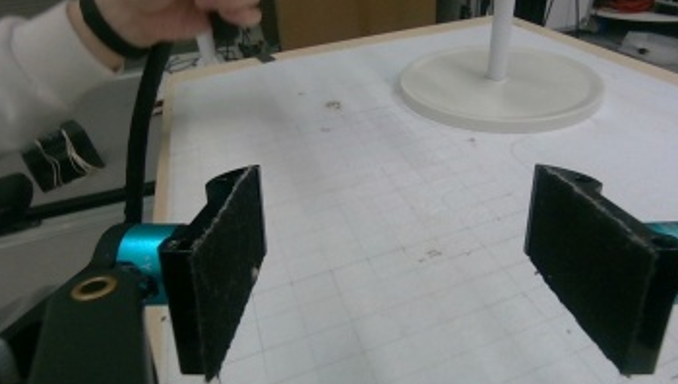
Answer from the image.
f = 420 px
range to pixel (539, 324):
21.4 cm
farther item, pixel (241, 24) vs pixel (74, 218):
pixel (74, 218)
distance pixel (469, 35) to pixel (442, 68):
17.4 cm
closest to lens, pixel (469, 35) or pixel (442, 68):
pixel (442, 68)
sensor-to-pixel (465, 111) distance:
38.7 cm
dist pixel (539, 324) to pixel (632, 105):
29.4 cm
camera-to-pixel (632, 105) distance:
39.1 cm
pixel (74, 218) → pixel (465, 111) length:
151.5 cm
